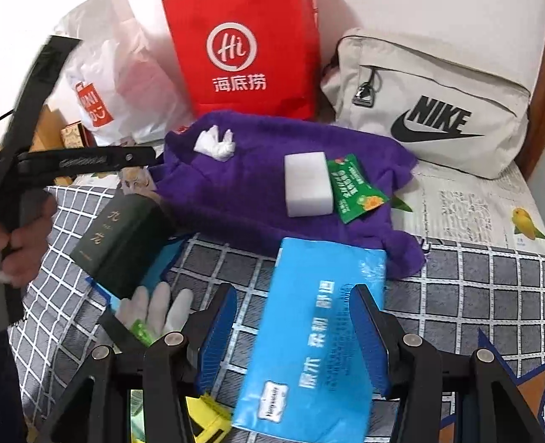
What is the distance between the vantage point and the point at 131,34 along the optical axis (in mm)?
310

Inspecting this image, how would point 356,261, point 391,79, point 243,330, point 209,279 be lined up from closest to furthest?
point 356,261
point 243,330
point 209,279
point 391,79

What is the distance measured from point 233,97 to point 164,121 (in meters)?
0.144

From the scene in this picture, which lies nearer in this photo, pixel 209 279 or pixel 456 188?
pixel 209 279

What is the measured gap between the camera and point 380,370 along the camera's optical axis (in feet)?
0.201

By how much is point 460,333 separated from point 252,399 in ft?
0.643

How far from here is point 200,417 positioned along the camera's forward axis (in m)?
0.154

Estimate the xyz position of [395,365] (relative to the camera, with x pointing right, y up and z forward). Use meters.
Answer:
(0.034, -0.041, 0.059)

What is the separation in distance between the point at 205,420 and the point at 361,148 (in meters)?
0.366

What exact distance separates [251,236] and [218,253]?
0.163 feet

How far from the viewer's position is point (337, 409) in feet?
0.409

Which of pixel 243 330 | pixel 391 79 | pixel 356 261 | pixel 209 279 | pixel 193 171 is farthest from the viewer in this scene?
pixel 193 171

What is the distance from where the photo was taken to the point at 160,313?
9.00 inches

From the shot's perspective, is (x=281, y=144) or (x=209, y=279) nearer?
(x=209, y=279)

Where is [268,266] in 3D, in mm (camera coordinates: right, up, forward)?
(-5, -46, 265)

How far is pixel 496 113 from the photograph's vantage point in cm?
24.6

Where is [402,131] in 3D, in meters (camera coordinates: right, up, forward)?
(0.180, 0.129, 0.316)

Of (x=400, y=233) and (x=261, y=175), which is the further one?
(x=261, y=175)

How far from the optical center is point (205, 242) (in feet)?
0.957

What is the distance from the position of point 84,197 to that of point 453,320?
55.4 centimetres

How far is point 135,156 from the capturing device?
0.199 metres

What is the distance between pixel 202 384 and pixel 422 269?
0.238 metres

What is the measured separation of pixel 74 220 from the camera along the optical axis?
0.355 metres
